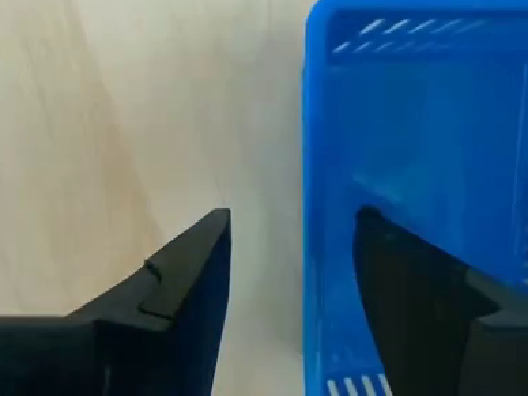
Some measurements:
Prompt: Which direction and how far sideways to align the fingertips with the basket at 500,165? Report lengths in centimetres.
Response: Roughly 9.1 centimetres right.

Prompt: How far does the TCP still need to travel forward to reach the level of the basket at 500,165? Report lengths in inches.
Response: About 2.9 inches, forward only.

